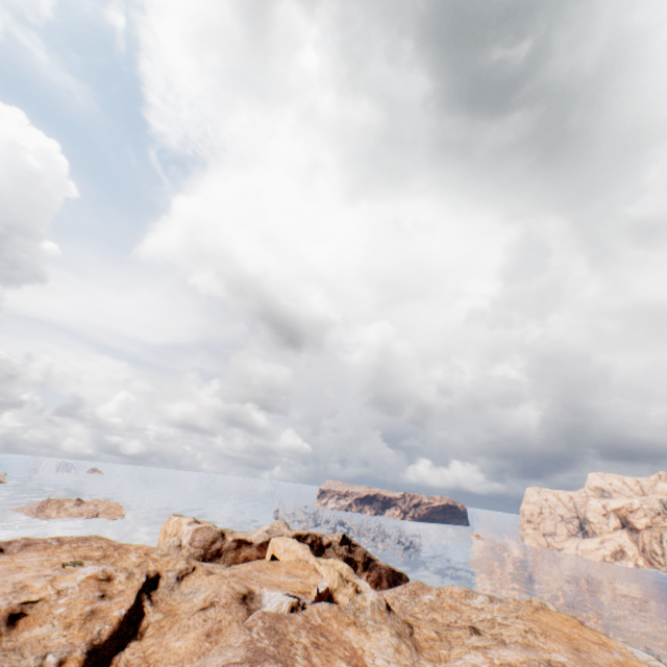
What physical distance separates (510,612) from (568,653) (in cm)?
796

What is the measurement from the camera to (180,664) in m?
22.4

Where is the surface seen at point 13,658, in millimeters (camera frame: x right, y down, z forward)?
(-19204, 19454, 19984)

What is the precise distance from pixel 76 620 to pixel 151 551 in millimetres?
36133

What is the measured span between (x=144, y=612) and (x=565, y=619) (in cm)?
3911

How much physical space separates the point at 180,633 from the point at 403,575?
66.6 m

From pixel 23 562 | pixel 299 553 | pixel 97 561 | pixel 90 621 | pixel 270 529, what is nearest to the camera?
pixel 90 621

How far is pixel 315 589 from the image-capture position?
3869 centimetres

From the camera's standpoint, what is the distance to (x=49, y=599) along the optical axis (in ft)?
89.6

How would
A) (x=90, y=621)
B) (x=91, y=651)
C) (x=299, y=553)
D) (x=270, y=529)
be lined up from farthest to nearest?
(x=270, y=529) → (x=299, y=553) → (x=90, y=621) → (x=91, y=651)

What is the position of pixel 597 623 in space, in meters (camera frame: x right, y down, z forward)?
(54.22, 59.56, 68.44)

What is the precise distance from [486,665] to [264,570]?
31174mm

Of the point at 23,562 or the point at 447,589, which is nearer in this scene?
the point at 23,562

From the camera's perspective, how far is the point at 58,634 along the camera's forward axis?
23016 millimetres

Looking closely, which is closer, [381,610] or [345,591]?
[381,610]

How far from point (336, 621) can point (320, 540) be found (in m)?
46.3

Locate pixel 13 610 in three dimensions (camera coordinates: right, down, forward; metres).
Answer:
(-23.81, 20.56, 24.78)

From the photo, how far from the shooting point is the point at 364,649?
82.0 ft

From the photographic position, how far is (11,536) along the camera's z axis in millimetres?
74562

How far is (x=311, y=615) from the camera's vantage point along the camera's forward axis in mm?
27781

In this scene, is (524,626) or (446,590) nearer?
(524,626)

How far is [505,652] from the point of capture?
2556 centimetres

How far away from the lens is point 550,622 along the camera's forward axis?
3134 centimetres
